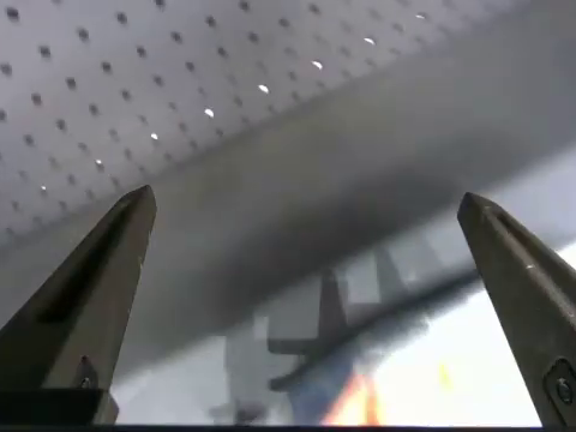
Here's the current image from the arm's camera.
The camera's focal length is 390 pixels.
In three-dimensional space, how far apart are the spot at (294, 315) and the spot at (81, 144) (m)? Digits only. 0.225
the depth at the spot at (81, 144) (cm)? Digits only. 32.7
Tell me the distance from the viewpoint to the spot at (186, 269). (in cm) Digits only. 31.3
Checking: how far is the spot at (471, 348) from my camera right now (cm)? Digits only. 24.9
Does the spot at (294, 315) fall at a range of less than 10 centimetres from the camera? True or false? False
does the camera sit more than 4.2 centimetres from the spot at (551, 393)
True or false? True
